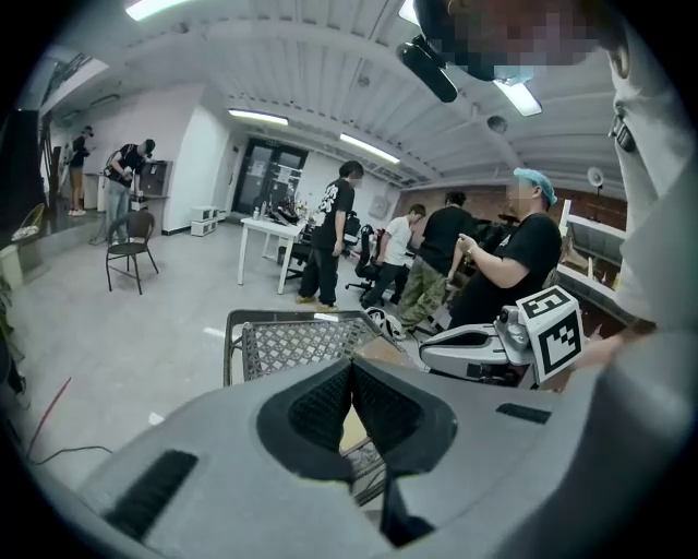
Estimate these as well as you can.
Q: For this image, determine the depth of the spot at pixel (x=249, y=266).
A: around 2252 millimeters
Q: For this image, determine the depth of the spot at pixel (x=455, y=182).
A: around 2689 millimeters
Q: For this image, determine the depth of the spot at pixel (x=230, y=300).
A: around 1457 millimeters
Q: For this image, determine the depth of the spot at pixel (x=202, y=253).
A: around 2041 millimeters
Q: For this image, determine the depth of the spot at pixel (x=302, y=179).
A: around 4396 millimeters
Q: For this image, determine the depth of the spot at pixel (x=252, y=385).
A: around 68 millimeters
